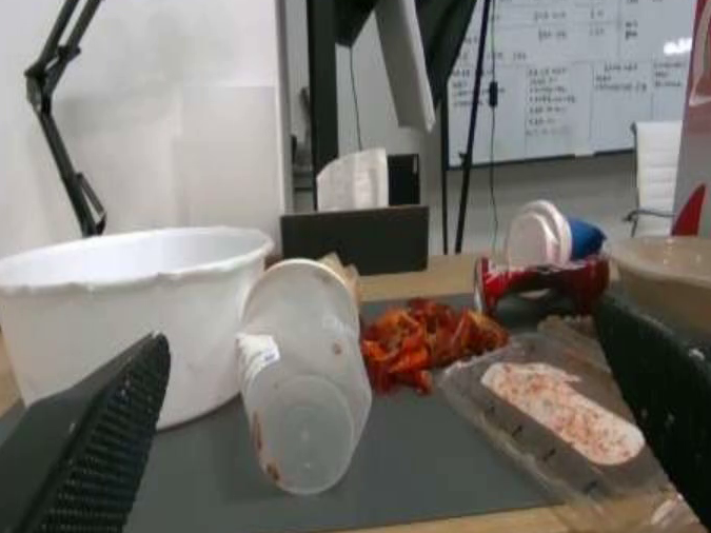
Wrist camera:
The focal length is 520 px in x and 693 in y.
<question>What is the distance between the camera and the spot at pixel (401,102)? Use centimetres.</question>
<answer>156 cm.</answer>
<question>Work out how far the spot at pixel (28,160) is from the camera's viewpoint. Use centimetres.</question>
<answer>81 cm.</answer>
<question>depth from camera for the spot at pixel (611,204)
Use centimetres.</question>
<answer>312 cm.</answer>
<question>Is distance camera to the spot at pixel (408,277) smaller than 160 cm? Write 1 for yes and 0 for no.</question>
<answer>1</answer>
